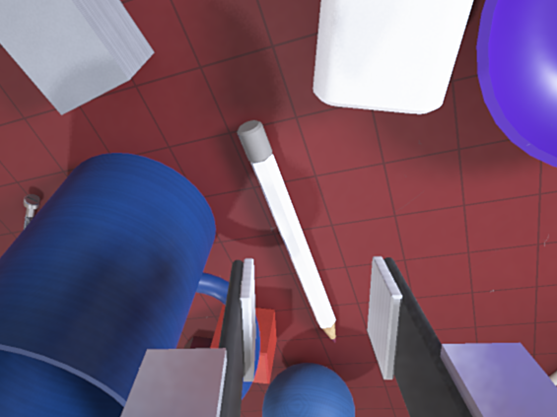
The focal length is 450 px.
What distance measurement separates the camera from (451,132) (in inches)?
6.87

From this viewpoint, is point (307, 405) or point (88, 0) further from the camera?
point (307, 405)

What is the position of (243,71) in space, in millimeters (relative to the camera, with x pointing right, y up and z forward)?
(-13, 52, 170)

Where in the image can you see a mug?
[86, 303]

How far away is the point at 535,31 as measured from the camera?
0.143 m

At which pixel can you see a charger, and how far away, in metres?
(389, 40), 0.125 metres

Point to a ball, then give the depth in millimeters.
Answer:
(309, 409), 250 millimeters

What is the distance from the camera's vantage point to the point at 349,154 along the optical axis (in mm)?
187

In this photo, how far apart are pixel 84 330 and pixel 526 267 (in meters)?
0.193

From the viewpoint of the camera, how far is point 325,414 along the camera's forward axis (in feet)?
0.819

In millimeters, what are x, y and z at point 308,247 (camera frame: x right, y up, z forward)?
(14, -19, 218)

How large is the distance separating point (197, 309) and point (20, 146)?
0.428 ft

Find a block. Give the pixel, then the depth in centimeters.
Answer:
[61,33], 14.4 centimeters

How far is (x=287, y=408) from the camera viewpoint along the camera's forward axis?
9.95 inches

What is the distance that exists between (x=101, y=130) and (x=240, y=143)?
0.062 meters

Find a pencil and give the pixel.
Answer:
[286, 220]

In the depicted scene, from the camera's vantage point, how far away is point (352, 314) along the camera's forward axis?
0.254 m

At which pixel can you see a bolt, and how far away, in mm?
(32, 207), 223 mm

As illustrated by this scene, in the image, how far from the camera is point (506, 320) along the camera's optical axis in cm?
24.0

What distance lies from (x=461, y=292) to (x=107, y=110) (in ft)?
0.624

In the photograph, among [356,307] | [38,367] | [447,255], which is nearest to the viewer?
[38,367]

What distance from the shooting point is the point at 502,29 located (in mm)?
135

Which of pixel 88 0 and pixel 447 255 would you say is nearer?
pixel 88 0
